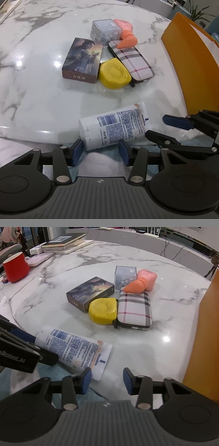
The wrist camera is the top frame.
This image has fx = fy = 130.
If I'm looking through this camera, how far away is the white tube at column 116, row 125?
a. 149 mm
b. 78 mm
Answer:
a
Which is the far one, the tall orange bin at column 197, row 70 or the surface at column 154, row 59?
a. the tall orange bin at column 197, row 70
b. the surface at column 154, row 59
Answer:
b
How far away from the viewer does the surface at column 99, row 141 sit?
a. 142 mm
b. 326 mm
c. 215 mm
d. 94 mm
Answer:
a
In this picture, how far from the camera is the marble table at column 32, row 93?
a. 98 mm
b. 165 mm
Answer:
b
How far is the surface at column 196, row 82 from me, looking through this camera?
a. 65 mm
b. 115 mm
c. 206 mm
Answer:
c
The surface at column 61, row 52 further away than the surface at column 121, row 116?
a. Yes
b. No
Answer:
a
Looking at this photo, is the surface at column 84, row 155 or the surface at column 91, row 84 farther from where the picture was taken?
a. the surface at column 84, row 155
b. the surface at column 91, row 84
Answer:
b
